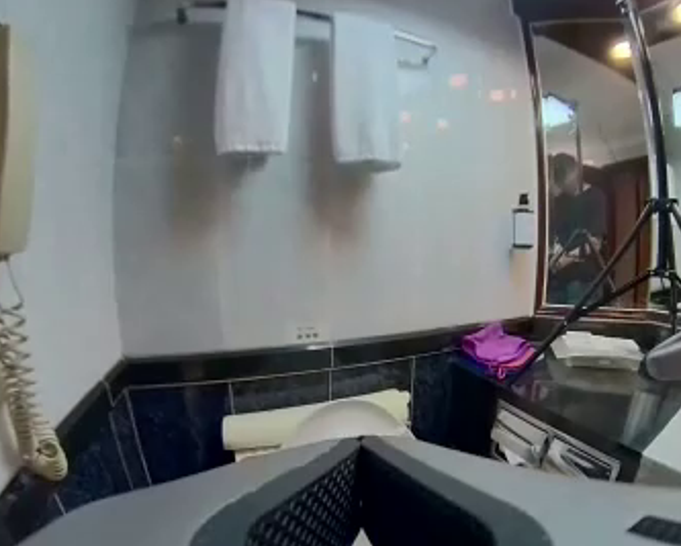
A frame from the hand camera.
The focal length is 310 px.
closer one? the raised seat seen at [320, 428] / point [289, 320]
The closer one is the raised seat seen at [320, 428].

Point [493, 389] closer than point [604, 473]? Yes or no?
No

Which is closer to the camera if you compare point [242, 303] and point [430, 266]?
Point [242, 303] is closest.

